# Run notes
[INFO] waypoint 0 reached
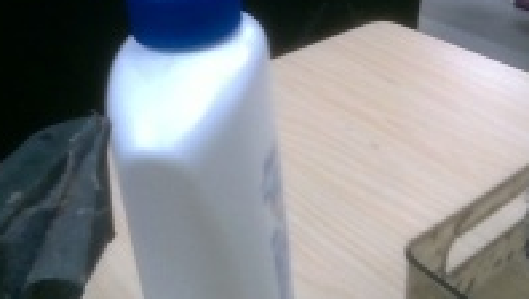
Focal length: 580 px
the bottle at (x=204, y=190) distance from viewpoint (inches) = 6.8
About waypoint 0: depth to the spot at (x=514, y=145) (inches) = 18.7
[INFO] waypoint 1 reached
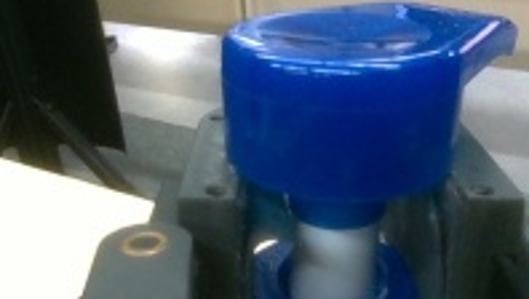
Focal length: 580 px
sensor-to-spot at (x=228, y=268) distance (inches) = 3.0
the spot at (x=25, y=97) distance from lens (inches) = 59.1
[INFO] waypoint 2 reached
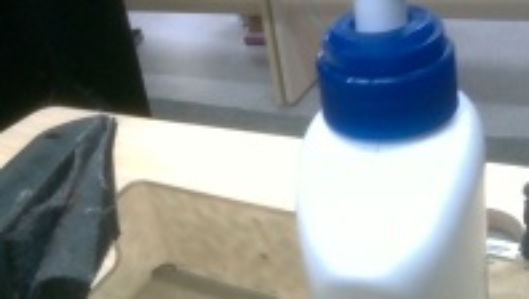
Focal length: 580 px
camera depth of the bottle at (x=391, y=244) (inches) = 5.2
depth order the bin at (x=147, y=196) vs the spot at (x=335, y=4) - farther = spot at (x=335, y=4)
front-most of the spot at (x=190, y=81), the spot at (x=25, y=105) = spot at (x=25, y=105)
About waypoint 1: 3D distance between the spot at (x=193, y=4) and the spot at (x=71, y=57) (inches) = 19.3
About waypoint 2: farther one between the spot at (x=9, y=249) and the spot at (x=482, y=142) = spot at (x=482, y=142)
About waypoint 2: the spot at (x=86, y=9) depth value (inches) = 58.5
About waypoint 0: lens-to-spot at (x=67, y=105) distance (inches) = 53.5
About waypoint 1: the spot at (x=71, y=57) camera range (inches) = 57.0
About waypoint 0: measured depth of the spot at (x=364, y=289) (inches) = 14.3
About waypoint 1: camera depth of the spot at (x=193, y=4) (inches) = 70.7
